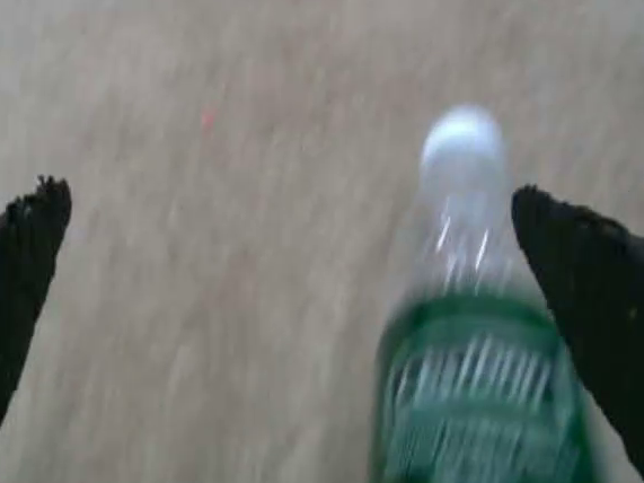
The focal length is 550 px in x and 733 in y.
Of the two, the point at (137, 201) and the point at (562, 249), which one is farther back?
The point at (137, 201)
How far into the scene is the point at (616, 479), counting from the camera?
19.9 centimetres
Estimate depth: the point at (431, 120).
30.0 centimetres
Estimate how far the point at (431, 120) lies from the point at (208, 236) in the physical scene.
13.0 centimetres
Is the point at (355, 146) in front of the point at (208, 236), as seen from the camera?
No
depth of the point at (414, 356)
14.9 centimetres
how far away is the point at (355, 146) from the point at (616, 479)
15.3 centimetres
